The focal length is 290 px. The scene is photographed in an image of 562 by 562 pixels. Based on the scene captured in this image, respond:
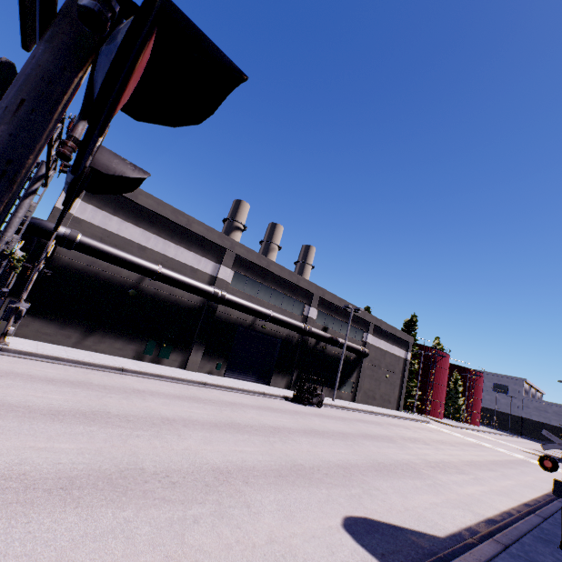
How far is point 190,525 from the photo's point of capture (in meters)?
4.83

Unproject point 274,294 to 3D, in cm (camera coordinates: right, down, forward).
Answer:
(-64, 126, 2760)

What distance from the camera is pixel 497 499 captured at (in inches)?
448

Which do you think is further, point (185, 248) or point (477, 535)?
point (185, 248)

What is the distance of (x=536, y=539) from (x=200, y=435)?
964cm

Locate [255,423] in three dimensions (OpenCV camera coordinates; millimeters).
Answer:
(-1100, 6283, 12845)

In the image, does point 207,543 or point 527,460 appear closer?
point 207,543

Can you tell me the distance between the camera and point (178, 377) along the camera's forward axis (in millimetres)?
17558

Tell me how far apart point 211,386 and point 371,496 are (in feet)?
41.8

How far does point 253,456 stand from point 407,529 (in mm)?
4332

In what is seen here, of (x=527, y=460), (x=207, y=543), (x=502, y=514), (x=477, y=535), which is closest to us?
(x=207, y=543)

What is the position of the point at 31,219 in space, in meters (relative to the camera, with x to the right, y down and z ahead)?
(-13.37, -3.28, 15.72)

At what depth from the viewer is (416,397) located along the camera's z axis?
46.9 metres

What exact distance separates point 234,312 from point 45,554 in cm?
2110

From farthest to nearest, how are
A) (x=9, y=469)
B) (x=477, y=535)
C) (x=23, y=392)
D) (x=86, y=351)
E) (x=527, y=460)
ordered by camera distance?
(x=527, y=460) > (x=86, y=351) > (x=23, y=392) > (x=477, y=535) > (x=9, y=469)

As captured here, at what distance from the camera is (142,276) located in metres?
20.1

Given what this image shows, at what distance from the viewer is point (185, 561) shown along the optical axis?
4.04 m

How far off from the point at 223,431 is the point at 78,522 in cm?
649

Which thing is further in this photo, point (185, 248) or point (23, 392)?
point (185, 248)

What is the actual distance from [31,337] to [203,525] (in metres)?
17.0

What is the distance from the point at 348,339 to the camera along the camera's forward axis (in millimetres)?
34515

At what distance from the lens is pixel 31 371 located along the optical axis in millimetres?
11216

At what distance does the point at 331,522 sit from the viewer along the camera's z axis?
616cm
